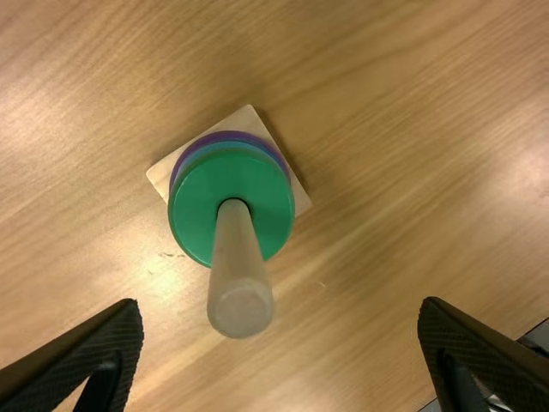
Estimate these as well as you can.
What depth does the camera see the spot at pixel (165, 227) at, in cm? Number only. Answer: 24.6
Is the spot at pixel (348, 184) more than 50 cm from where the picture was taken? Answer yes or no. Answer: no
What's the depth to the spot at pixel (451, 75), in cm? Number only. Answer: 26.1
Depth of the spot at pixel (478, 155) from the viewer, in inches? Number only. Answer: 10.9
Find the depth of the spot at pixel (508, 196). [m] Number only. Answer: 0.289
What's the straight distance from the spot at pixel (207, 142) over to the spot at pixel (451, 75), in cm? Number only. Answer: 20.1
